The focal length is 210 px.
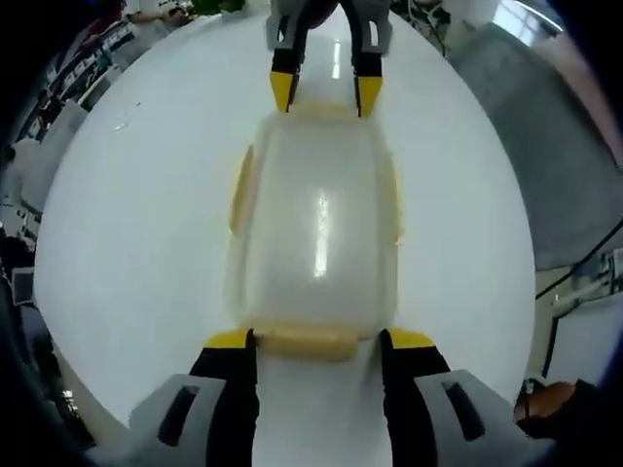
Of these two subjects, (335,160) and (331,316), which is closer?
(331,316)

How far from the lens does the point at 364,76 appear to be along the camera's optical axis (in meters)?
0.13

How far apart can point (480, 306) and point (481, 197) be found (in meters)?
0.10

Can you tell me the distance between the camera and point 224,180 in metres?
0.15

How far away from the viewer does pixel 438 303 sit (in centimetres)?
12.5

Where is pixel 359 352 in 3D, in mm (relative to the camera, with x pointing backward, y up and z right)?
(-116, -77, 27)

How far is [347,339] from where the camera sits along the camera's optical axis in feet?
0.35

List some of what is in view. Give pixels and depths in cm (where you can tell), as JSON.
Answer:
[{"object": "side latches", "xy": [239, 185], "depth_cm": 15.0}, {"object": "round white counter", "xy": [127, 224]}]

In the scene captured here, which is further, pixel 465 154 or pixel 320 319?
pixel 465 154

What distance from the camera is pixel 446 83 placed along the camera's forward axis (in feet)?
0.68

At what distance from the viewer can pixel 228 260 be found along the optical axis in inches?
5.26

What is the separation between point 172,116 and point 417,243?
1.008 feet

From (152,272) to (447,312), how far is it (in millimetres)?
236

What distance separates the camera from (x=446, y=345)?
0.379ft

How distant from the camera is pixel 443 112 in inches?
7.19

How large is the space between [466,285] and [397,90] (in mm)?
221

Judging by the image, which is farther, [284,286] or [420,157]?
[420,157]

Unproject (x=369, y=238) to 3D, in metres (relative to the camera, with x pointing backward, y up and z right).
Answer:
(-0.136, -0.003, 0.034)
